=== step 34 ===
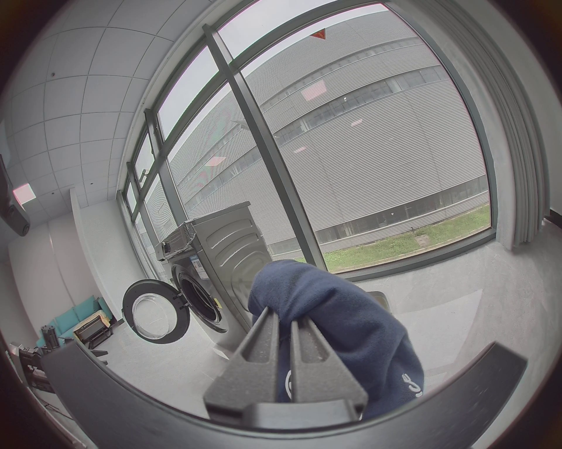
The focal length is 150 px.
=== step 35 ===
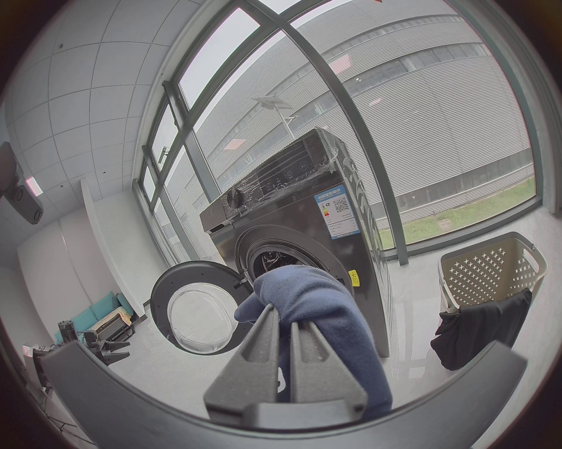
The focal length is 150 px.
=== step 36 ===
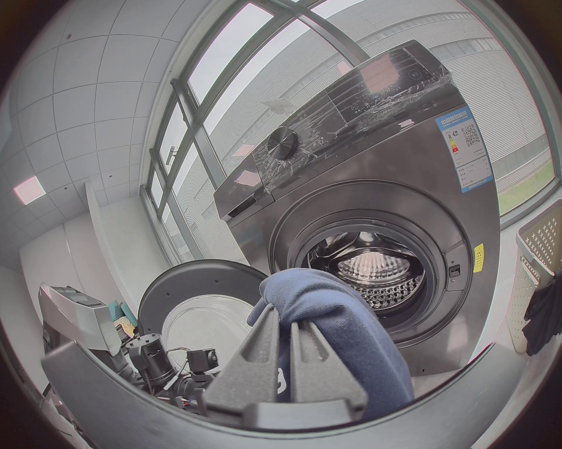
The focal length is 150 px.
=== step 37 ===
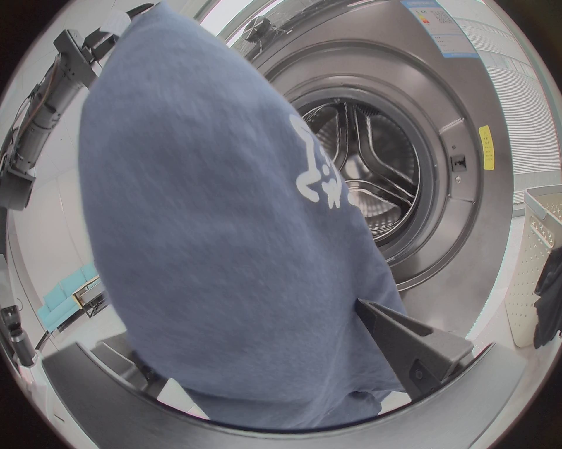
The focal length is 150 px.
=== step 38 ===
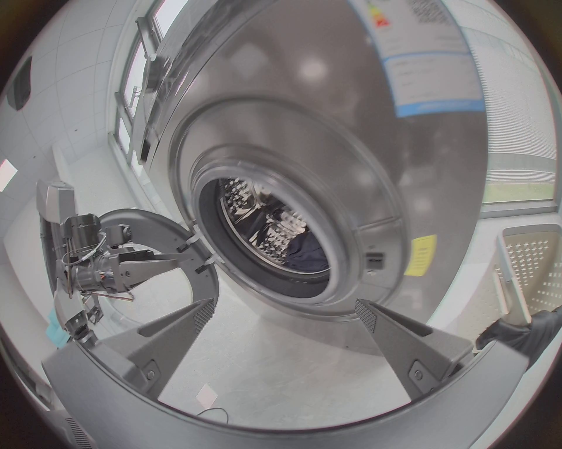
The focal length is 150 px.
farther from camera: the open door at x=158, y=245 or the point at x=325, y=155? open door at x=158, y=245
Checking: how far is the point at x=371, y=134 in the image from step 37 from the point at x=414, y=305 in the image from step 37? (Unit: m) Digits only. 0.45
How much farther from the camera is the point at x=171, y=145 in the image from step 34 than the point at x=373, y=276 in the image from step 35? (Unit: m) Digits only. 1.19
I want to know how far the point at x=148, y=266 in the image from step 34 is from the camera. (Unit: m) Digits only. 3.01
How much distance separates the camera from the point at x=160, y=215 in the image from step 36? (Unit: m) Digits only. 2.96
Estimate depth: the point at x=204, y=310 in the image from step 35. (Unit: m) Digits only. 0.51
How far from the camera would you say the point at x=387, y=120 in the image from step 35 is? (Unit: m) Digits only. 0.67
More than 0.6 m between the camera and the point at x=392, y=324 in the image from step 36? no
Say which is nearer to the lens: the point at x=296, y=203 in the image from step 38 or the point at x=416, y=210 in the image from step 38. point at x=416, y=210 in the image from step 38
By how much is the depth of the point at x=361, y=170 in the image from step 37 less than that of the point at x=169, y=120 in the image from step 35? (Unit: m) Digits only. 1.16
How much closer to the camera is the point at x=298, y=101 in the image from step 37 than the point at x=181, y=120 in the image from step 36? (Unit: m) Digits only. 1.34
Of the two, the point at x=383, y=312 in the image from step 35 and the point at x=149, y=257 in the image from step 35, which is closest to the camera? point at x=383, y=312 in the image from step 35
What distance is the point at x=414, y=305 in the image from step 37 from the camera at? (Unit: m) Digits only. 0.22
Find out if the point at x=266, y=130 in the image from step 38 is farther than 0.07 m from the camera yes
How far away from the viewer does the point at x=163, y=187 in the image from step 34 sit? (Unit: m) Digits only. 1.63
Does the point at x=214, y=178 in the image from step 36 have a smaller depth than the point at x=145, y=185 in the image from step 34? yes
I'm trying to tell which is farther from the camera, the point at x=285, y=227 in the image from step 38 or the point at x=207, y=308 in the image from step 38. point at x=285, y=227 in the image from step 38
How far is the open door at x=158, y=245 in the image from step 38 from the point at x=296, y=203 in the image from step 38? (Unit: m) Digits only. 0.36
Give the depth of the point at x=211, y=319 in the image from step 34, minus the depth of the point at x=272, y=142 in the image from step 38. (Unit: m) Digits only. 0.61
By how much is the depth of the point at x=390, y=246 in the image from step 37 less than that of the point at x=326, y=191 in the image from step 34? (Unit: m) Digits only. 0.76
